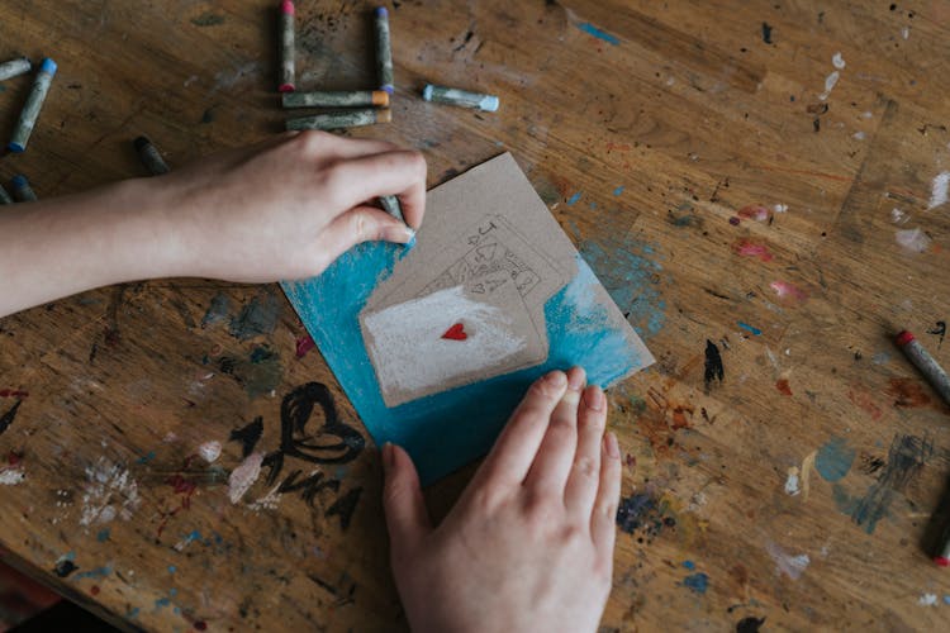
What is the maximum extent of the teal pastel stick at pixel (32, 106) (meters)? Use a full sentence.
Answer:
The overall length of the teal pastel stick at pixel (32, 106) works out to 0.062 m.
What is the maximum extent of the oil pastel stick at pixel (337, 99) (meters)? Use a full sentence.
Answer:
The overall length of the oil pastel stick at pixel (337, 99) works out to 0.067 m.
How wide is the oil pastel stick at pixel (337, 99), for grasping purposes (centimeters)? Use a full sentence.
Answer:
To fit around the oil pastel stick at pixel (337, 99), the fingers should spread 0.9 cm.
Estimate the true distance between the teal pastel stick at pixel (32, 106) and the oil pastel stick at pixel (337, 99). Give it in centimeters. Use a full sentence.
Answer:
The straight-line distance between the teal pastel stick at pixel (32, 106) and the oil pastel stick at pixel (337, 99) is 18.8 cm.
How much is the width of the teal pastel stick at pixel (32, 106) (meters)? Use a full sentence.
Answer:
The real width of the teal pastel stick at pixel (32, 106) is roughly 0.010 m.
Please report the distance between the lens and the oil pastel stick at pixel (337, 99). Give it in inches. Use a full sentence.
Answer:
The oil pastel stick at pixel (337, 99) is at a depth of 21.2 in.
